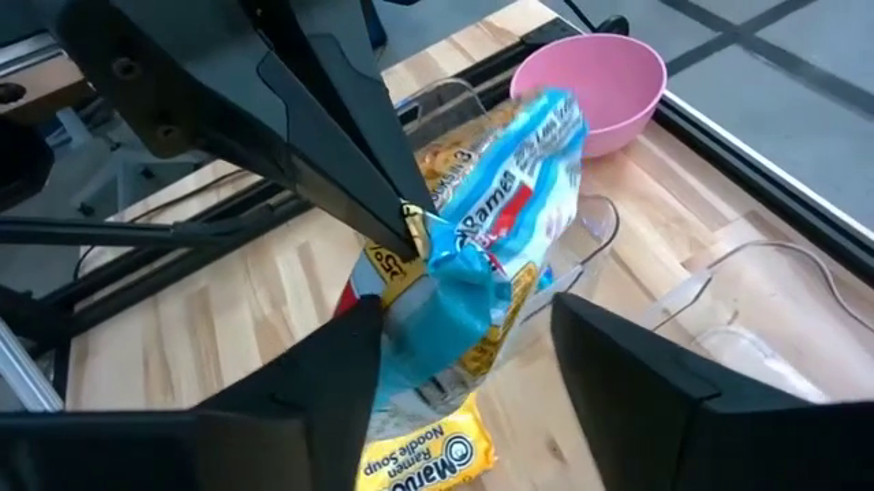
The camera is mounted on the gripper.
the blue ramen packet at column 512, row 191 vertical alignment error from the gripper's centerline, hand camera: up by 27 mm
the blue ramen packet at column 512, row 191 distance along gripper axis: 23 mm
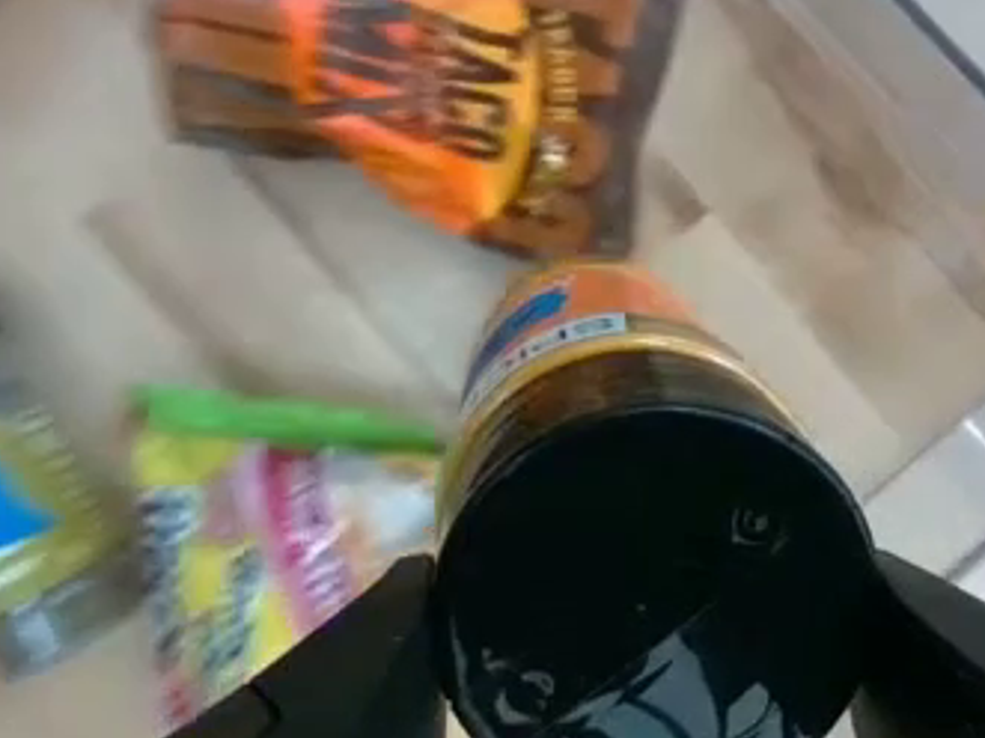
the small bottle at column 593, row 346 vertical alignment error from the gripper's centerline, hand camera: up by 27 mm
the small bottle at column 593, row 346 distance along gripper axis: 14 mm
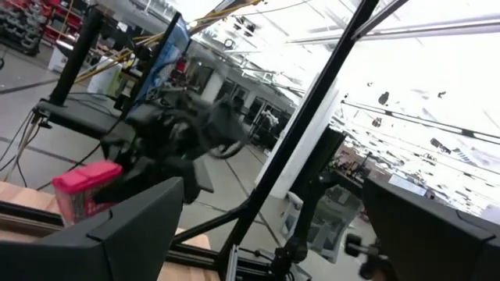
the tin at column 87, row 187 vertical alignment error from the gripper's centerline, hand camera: down by 93 mm
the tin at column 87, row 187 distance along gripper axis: 158 mm
